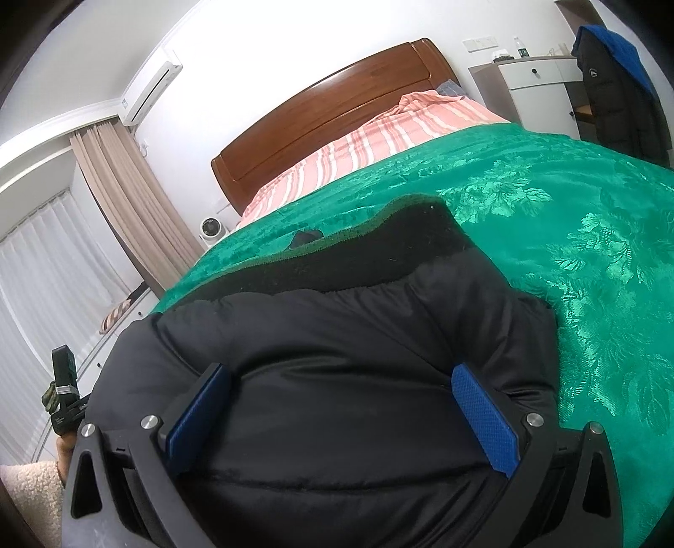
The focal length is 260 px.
The range from the camera to the point at (x=148, y=270) is 1.96 metres.
The distance from the point at (x=148, y=270) to the point at (x=341, y=85) is 2.23 metres.
The point at (x=247, y=255) is at a depth of 0.61 metres.
Relative to the camera, the point at (x=350, y=186) sits at a depth of 0.69 metres.
